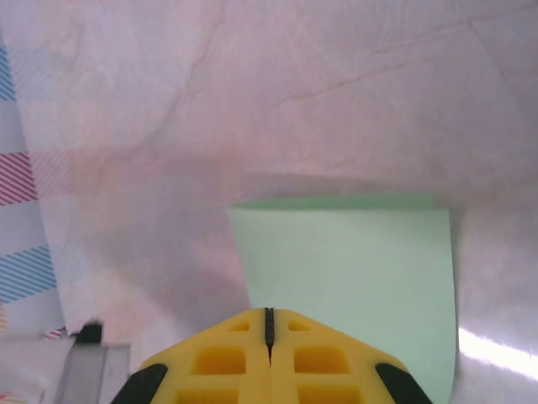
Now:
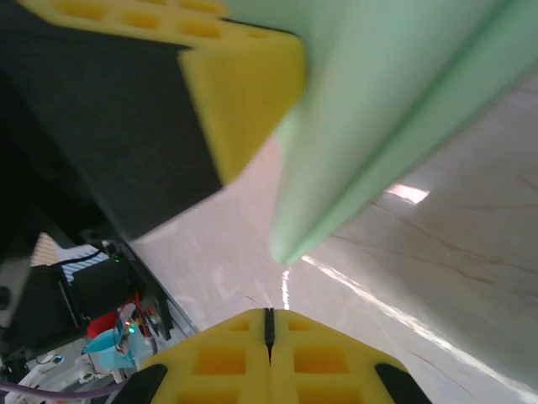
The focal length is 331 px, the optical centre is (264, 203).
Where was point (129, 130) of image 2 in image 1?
out of view
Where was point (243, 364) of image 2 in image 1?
on the gripper
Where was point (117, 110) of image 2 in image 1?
out of view
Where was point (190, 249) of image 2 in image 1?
out of view
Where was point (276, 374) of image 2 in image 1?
on the gripper
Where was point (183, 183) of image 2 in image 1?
out of view
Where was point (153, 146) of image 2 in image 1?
out of view
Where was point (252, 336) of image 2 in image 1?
on the gripper
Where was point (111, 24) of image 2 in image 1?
out of view
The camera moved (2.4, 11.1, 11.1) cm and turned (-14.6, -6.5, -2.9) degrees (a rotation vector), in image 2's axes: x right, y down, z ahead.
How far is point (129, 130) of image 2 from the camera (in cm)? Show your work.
In image 1: out of view, so can't triangulate
Depth ≈ 7.0 cm
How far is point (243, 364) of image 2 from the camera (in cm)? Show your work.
In image 1: it moves with the camera, so can't triangulate
Depth ≈ 6.6 cm
